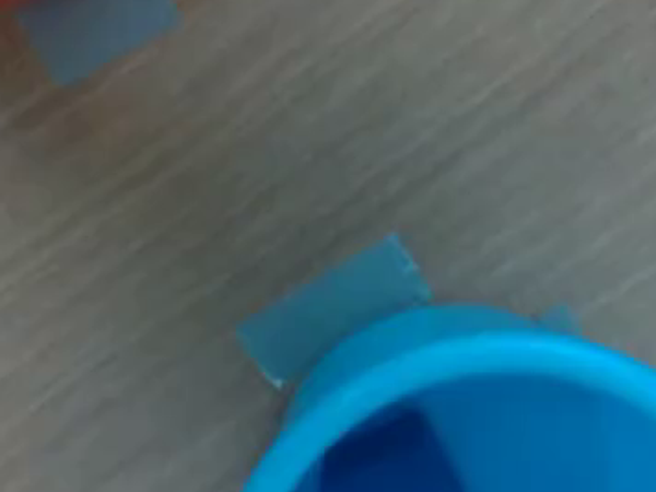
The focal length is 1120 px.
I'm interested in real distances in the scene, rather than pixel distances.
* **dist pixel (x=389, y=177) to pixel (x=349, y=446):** 2.4 inches
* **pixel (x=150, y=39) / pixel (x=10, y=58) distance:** 1.2 inches
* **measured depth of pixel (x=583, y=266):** 10.3 inches
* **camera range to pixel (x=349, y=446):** 9.6 inches
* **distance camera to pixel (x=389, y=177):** 10.1 inches
